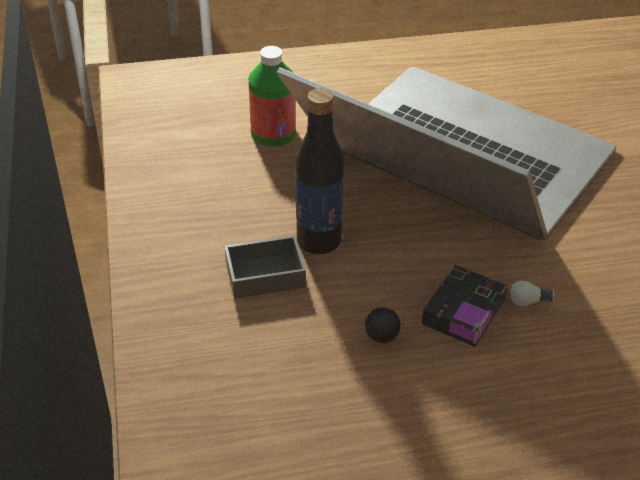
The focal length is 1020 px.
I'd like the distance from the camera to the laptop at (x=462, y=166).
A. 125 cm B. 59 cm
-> A
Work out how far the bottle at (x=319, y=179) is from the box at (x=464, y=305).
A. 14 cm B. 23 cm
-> B
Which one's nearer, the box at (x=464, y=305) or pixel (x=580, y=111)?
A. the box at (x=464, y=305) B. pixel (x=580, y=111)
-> A
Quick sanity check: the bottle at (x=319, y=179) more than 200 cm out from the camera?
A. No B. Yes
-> A
